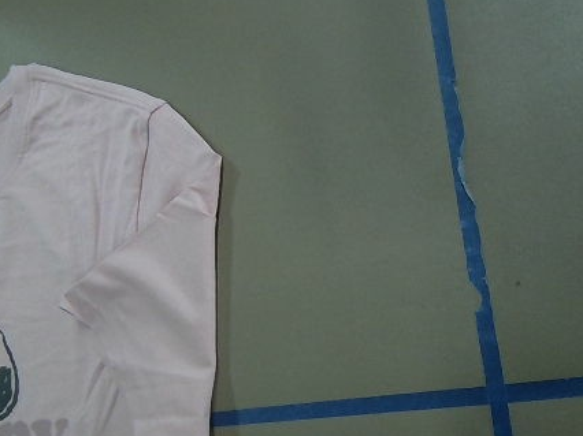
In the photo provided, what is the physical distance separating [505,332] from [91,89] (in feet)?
1.131

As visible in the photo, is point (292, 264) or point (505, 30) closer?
point (505, 30)

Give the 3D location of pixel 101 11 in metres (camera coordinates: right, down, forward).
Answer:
(-0.141, -0.154, 0.493)

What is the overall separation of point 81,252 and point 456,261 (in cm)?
27.4

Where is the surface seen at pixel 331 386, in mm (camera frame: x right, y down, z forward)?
(24, 100, 373)

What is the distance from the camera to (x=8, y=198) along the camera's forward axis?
51.4 centimetres

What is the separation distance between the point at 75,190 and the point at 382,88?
24.4 cm

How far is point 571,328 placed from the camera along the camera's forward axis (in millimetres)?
316

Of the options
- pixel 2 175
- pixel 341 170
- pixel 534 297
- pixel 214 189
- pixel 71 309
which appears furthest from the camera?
pixel 2 175

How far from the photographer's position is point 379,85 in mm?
382

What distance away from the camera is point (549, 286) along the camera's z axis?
323mm

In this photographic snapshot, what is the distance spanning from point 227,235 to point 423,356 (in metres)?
0.150

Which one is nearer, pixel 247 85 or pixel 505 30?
pixel 505 30

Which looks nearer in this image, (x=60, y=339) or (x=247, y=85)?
(x=247, y=85)

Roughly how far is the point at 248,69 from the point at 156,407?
0.229 m

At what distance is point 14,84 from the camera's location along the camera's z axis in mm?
527

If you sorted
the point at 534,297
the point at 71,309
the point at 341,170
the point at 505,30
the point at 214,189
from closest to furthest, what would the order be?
the point at 534,297
the point at 505,30
the point at 341,170
the point at 214,189
the point at 71,309

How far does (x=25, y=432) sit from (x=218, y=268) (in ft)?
0.662

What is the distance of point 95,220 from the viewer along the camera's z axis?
1.541ft

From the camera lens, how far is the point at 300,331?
1.270 ft

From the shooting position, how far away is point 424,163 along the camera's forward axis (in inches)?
14.29

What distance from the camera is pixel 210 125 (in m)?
0.436

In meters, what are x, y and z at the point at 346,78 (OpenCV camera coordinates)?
(0.034, -0.086, 0.392)
